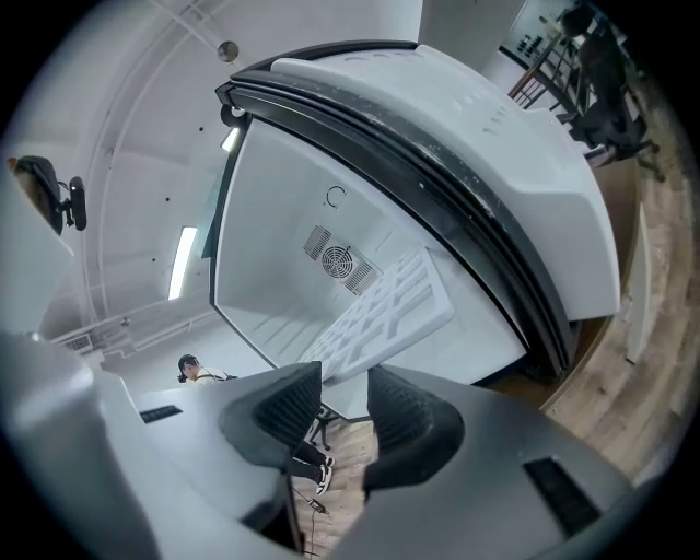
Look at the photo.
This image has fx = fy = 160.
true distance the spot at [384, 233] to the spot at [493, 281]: 10.4 inches.
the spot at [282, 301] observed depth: 17.2 inches.
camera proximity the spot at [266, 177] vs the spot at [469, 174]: The spot at [469, 174].
